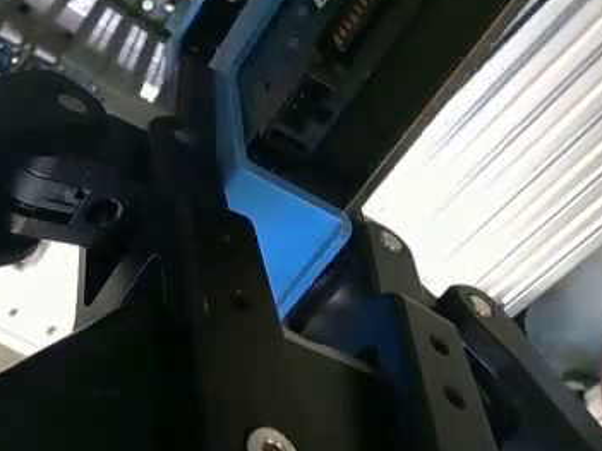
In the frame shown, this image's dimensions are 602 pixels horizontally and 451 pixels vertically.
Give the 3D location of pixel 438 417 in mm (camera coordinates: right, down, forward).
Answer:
(15, 22, 83)

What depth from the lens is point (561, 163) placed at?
1.823ft

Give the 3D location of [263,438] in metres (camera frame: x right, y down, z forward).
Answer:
(-0.004, 0.020, 0.067)

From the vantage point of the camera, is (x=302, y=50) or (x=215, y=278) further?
(x=302, y=50)

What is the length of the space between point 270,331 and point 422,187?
497 millimetres

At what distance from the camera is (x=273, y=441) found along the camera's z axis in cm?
6.8

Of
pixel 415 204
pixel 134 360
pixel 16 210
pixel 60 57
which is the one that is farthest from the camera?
pixel 415 204

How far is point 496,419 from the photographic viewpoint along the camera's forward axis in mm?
109

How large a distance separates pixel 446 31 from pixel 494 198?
1.560 feet

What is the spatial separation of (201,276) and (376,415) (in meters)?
0.028

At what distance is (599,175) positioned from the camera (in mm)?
566

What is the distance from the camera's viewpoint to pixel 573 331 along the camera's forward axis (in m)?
0.876

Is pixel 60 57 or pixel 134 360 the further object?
pixel 60 57

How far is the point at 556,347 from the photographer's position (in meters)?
0.891

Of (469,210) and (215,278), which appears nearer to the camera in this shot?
(215,278)

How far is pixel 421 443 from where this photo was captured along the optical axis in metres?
0.080

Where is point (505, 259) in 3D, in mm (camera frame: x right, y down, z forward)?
(175, 28, 614)

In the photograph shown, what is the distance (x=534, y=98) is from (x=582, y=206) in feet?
0.371

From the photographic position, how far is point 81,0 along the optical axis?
1.339 feet

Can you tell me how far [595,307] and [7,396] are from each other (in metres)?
0.877

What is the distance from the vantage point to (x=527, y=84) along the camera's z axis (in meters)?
0.514

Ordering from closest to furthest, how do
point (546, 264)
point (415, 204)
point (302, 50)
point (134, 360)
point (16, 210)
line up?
point (134, 360), point (16, 210), point (302, 50), point (415, 204), point (546, 264)
